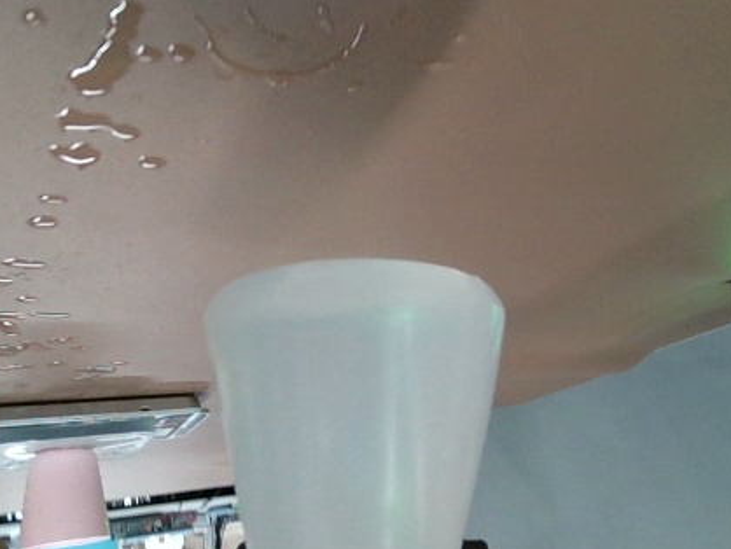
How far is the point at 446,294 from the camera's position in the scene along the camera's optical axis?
0.455 ft

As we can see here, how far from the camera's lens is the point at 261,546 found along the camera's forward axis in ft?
0.45

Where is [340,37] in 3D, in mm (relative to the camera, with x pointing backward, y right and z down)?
(-218, -8, -74)

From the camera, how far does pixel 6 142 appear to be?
0.25 m

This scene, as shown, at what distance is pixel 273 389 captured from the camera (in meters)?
0.14

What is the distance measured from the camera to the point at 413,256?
0.41 metres

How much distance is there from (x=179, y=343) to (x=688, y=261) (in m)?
0.39

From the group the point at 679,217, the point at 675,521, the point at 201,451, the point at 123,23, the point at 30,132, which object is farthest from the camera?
the point at 675,521

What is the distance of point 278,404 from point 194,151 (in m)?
0.16

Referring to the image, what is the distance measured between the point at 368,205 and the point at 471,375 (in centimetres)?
20.0

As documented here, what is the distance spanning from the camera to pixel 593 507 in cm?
166.5

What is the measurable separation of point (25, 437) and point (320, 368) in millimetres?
547

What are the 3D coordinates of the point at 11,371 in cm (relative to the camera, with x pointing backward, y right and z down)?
(-51.2, -26.2, 7.3)

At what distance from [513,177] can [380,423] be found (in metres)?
0.22

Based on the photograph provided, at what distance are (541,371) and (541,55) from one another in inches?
26.51

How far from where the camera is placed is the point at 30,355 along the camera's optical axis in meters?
0.48

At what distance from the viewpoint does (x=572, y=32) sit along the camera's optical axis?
23.0 centimetres

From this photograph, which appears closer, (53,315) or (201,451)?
(53,315)

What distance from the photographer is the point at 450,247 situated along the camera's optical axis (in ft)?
1.32

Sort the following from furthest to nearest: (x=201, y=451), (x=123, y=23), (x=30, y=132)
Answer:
(x=201, y=451), (x=30, y=132), (x=123, y=23)

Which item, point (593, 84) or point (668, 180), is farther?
point (668, 180)

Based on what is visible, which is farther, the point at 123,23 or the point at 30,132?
the point at 30,132

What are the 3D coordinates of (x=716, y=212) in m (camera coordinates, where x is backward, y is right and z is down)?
(-0.407, 0.216, -0.038)
